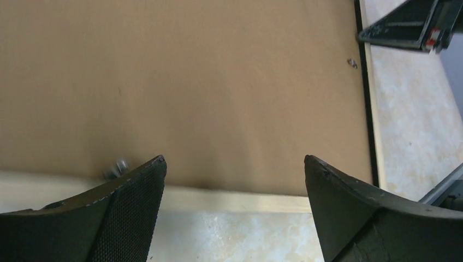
How far the fingers are from the brown hardboard backing sheet located at (213, 83)?
[1] 0.084m
[2] 0.174m
[3] 0.734m
[4] 0.357m
[1]
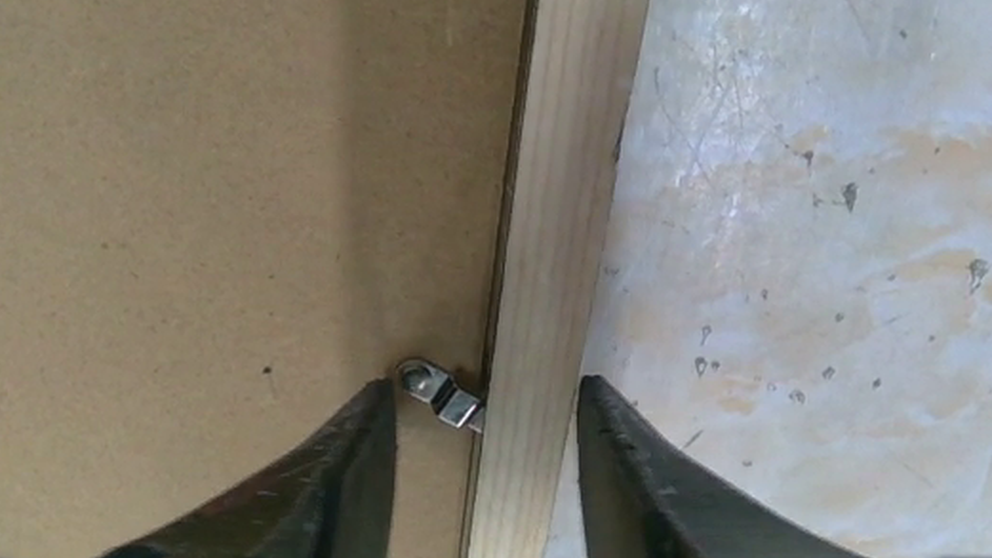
How far the fingers are from the brown hardboard backing sheet located at (107, 69)?
[1] 0.015m
[2] 0.027m
[3] 0.083m
[4] 0.047m
[3]
